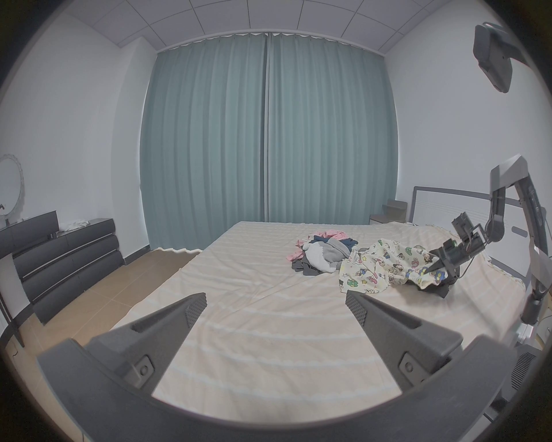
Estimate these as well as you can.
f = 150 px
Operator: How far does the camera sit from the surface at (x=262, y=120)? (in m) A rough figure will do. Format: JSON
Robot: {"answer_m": 1.4}
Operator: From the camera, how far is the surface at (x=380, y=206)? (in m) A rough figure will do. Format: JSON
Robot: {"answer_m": 1.7}
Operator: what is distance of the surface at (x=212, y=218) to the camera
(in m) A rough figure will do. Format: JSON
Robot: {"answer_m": 1.7}
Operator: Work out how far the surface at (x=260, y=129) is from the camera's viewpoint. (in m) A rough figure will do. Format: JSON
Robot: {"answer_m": 1.4}
